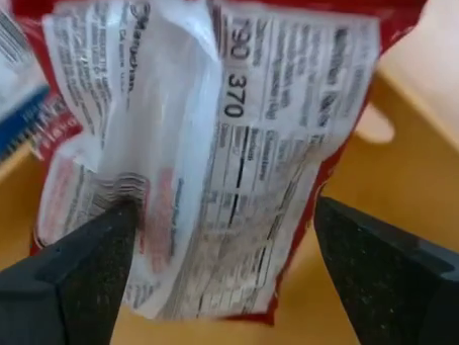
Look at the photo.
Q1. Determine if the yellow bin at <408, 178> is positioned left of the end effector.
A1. no

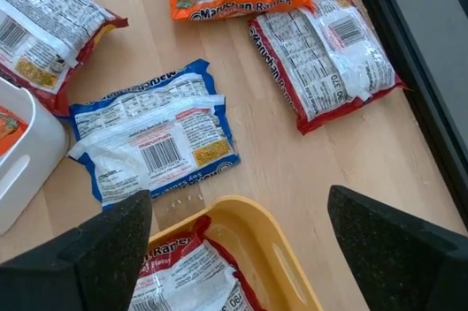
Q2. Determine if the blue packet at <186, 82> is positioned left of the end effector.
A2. yes

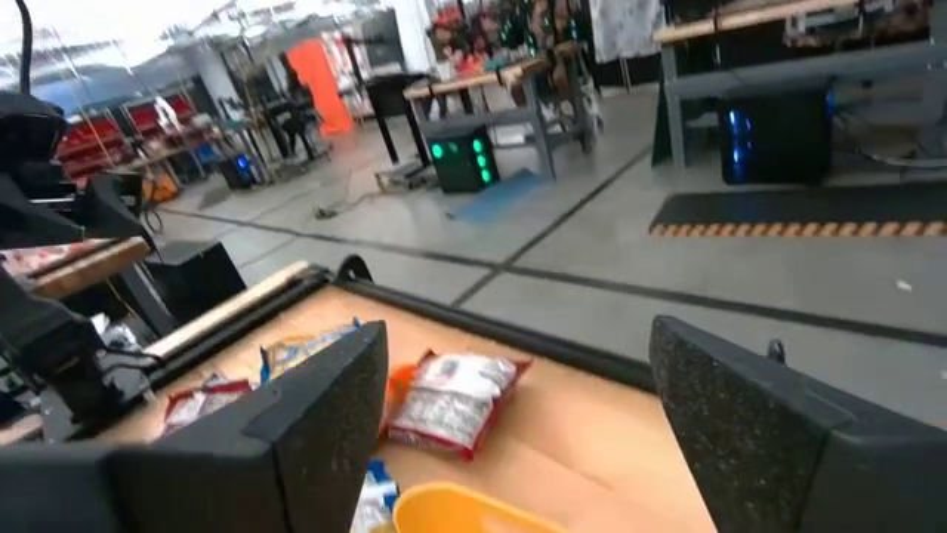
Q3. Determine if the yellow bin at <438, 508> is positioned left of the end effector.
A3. yes

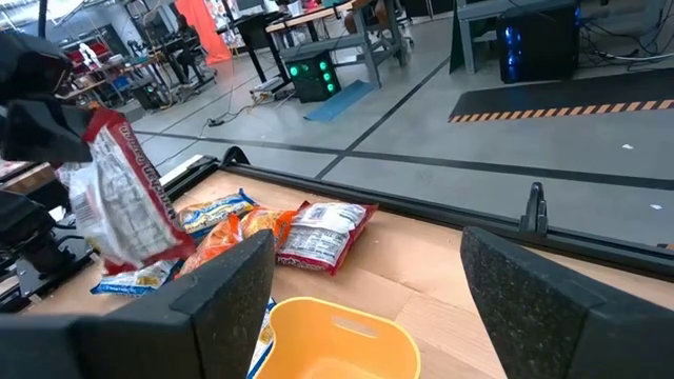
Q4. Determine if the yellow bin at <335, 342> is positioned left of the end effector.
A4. yes

